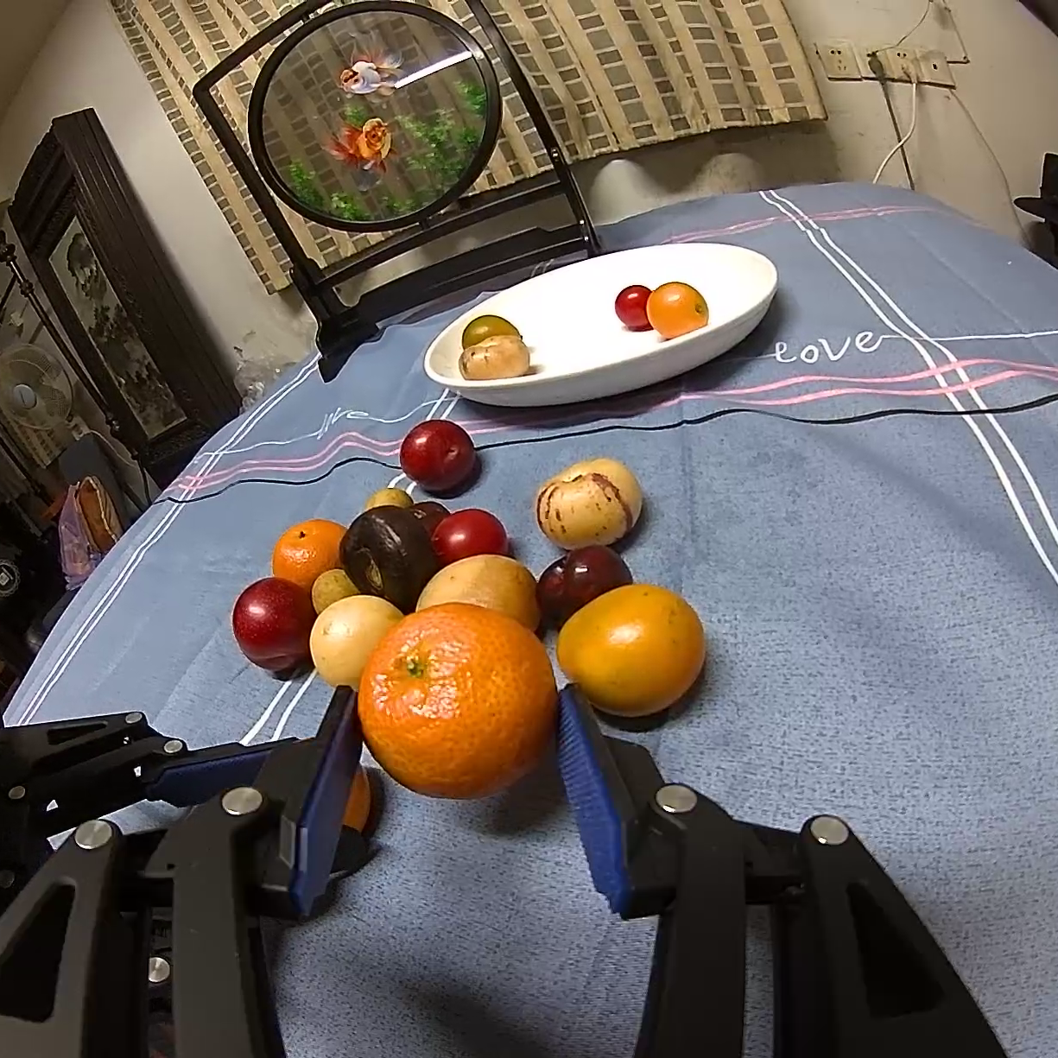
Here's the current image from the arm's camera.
Q1. What's the grasp width for the mandarin at (457, 692), in centimeters? Just the number.
A1. 4.3

Q2. which of the speckled yellow fruit at (634, 645) and the mandarin at (457, 692) does the camera see from farther away
A2. speckled yellow fruit

Q3. Tell me the distance from the camera to the small red tomato at (471, 532). [centimeters] Just the number.
A3. 21.0

